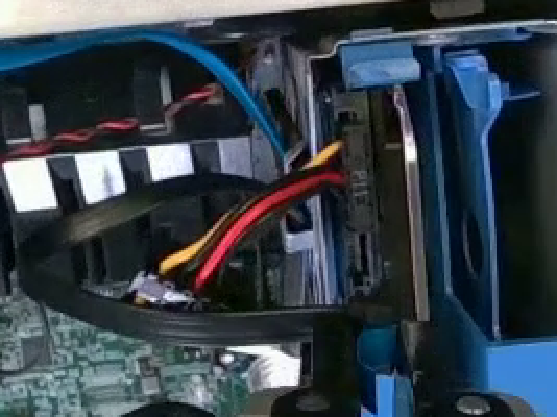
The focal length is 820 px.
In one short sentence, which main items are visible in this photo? A green circuit board, blue and black cables, red and yellow wires, and blue plastic brackets are visible.
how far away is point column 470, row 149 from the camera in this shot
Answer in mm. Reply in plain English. Approximately 218 mm.
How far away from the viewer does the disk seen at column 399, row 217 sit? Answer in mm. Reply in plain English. Roughly 198 mm.
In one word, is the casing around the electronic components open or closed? Open
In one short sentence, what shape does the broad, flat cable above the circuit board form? It forms a curved, elongated loop.
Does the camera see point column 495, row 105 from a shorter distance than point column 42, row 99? Yes.
